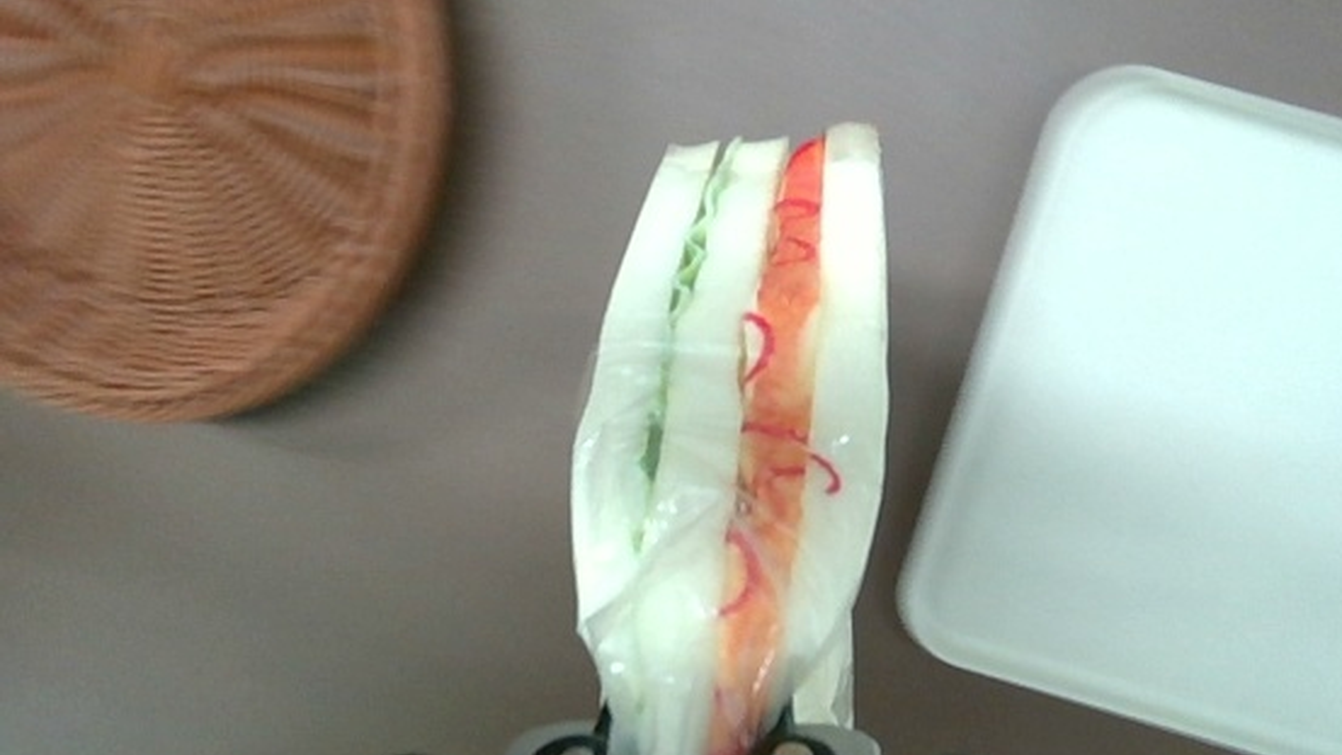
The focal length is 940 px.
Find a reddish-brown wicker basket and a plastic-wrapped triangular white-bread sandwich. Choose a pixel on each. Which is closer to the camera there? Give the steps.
Reddish-brown wicker basket: at (224, 40), depth ≈ 39.8 cm
Plastic-wrapped triangular white-bread sandwich: at (731, 438), depth ≈ 14.0 cm
Compare the depths: 14.0 < 39.8
Closer: plastic-wrapped triangular white-bread sandwich
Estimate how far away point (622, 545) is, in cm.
13.3
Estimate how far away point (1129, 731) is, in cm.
43.3
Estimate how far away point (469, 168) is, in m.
0.41
